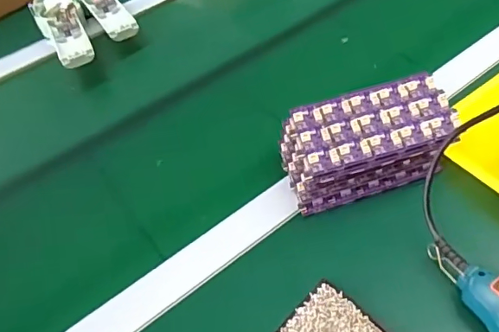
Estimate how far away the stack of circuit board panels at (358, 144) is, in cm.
48.2
